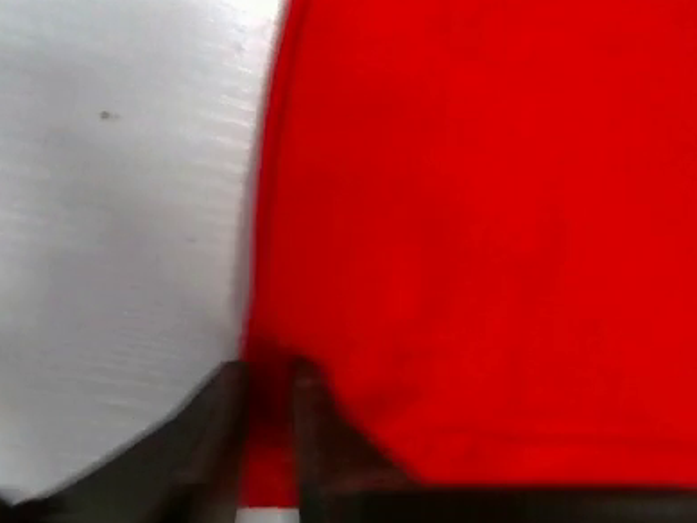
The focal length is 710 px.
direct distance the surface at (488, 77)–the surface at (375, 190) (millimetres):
31
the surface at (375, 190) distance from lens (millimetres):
139
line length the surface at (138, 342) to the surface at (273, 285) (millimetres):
30
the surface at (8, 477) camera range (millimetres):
143
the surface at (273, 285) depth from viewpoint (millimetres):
141
